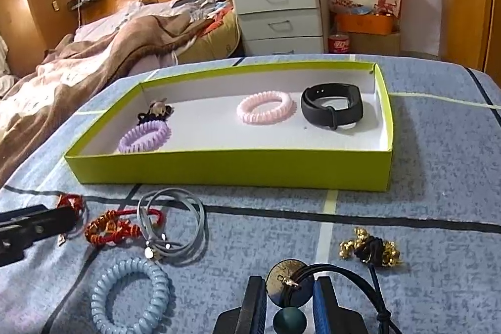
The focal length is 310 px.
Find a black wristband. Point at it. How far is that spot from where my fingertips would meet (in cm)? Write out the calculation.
Where the fingertips would meet: pixel (289, 294), depth ~ 12.9 cm
Black wristband: pixel (320, 115), depth ~ 23.4 cm
Ahead = object depth - fingertip depth = 23.4 - 12.9 = 10.5 cm
Right of the fingertips ~ 2.6 cm
Down from the fingertips ~ -11.2 cm
Total distance = sqrt(ahead**2 + right**2 + down**2) = sqrt(10.5**2 + 2.6**2 + (-11.2)**2) = 15.6 cm
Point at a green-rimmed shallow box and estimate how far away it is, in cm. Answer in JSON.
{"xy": [218, 151], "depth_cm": 18.6}
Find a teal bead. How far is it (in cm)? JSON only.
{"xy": [290, 323], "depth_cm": 11.3}
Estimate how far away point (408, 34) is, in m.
1.414
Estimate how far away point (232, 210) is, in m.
0.193
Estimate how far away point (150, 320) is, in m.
0.139
